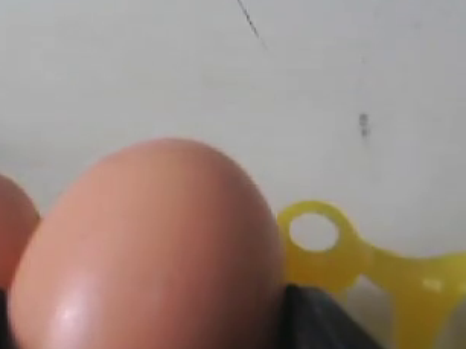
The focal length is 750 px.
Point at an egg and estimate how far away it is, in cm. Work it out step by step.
Pixel: (146, 288)
Opposite edges: (11, 324), (276, 327)
Span in pixels = sqrt((276 - 11)^2 + (327 - 324)^2) = 265 px
Real span ≈ 3.8 cm
Depth = focal length * real span / span in pixels = 750 * 3.8 / 265 = 10.8 cm
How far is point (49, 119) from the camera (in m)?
0.219
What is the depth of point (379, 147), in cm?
20.6
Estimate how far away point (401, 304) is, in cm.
17.6
